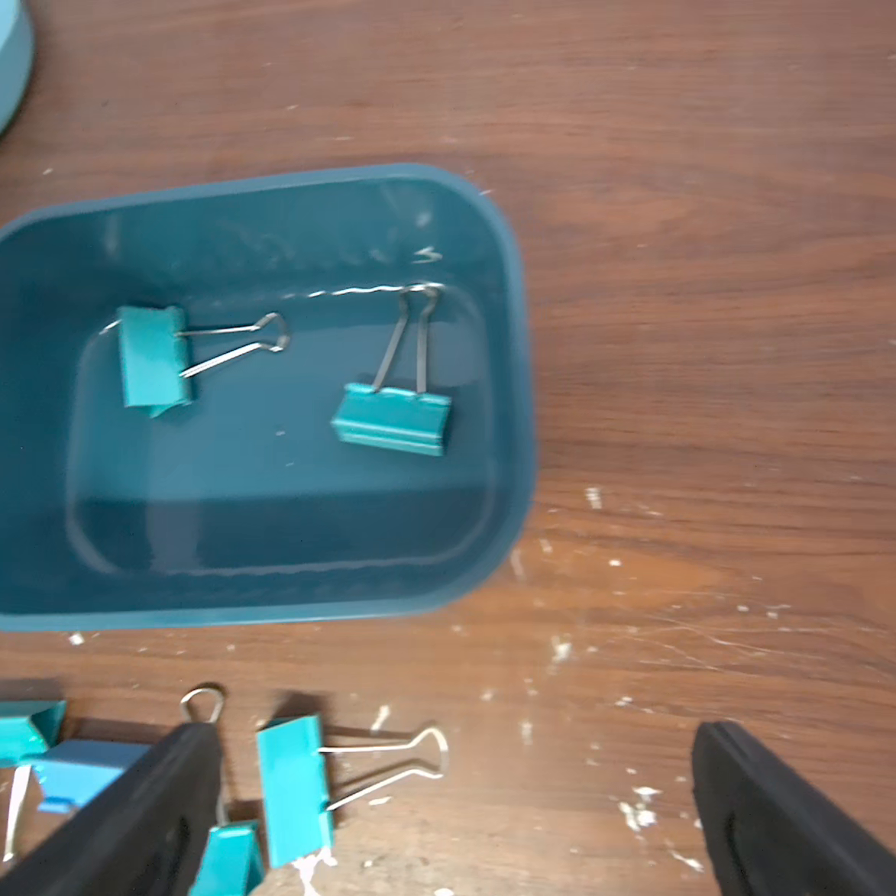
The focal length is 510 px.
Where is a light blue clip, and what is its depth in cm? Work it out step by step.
Location: (291, 742)
Edge pixels: (263, 795), (444, 774)
Size in pixels = sqrt((444 - 263)^2 + (795 - 774)^2) = 182 px
Physical size ≈ 8.0 cm
Depth = focal length * physical size / size in pixels = 510 * 8.0 / 182 = 22.4 cm
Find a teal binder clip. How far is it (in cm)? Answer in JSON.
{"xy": [388, 418], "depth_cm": 25.1}
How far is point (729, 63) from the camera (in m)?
0.292
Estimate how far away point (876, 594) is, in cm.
23.1
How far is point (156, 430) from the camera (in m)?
0.278
